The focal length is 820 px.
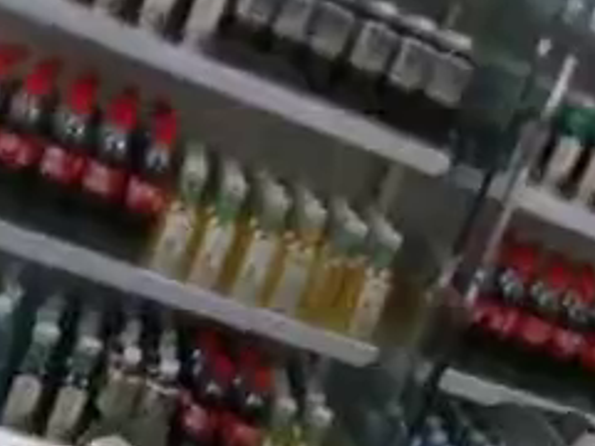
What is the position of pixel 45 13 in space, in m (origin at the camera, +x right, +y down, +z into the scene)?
(-0.390, -0.324, 1.260)

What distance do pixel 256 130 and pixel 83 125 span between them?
0.440m

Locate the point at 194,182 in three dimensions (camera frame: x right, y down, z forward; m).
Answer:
(-0.170, -0.068, 1.350)

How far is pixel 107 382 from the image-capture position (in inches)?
53.50

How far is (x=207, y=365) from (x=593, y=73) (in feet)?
3.102

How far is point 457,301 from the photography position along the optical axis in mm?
1330

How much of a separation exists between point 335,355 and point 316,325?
62 millimetres

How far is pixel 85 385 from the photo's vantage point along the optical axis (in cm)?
137.5

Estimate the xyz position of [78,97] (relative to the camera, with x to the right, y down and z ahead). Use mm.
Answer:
(-361, -206, 1342)

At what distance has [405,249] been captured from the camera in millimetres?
1460

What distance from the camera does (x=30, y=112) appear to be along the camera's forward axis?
1279 millimetres

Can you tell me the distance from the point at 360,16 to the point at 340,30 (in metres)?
0.051

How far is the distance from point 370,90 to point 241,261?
14.71 inches

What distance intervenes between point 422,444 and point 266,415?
1.088 ft

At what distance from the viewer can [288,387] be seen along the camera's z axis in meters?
1.520

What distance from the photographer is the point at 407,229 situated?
1453mm

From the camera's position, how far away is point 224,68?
1.306m

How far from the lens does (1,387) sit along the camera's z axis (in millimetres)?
1350
